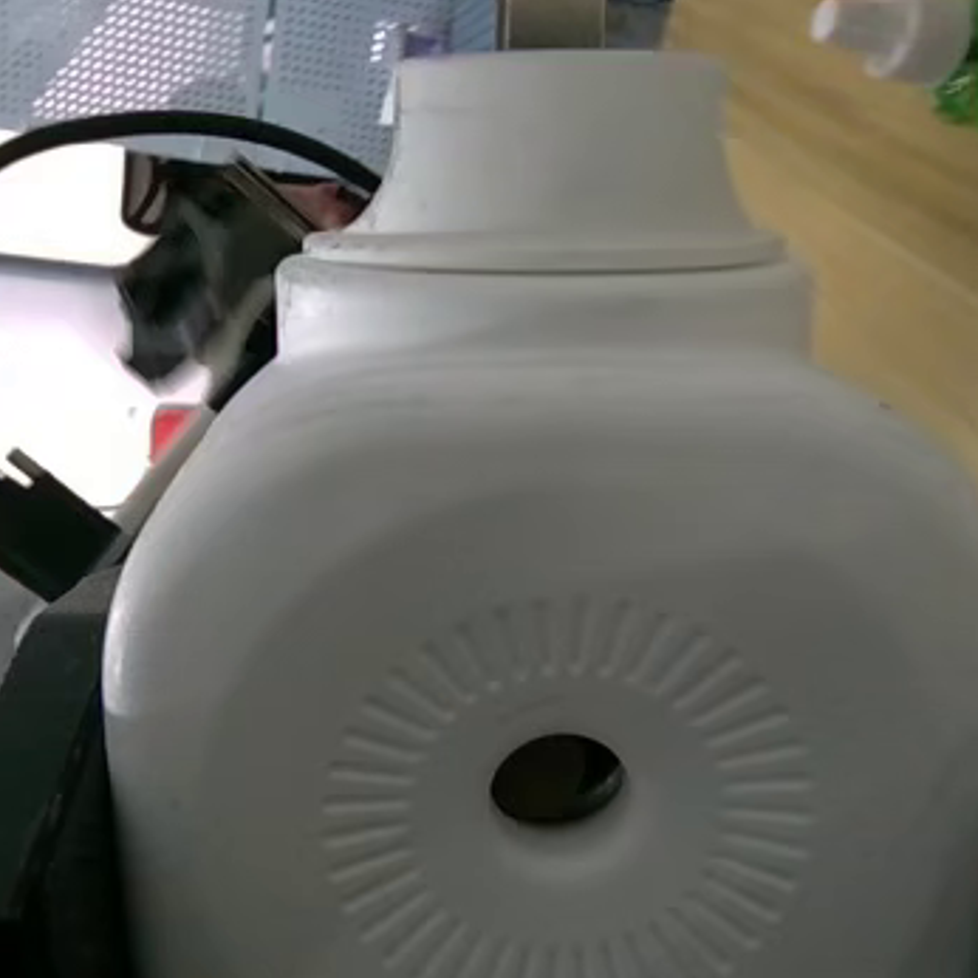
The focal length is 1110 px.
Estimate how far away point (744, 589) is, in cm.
6.3
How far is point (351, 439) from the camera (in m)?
0.062
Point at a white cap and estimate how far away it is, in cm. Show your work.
Position in the image: (914, 32)
Edge pixels: (812, 38), (970, 38)
Size in pixels = 970 - 812 = 158 px
Real size ≈ 4.7 cm
Distance from the camera = focal length * real size / size in pixels = 1110 * 4.7 / 158 = 33.0 cm
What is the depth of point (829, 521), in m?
0.062
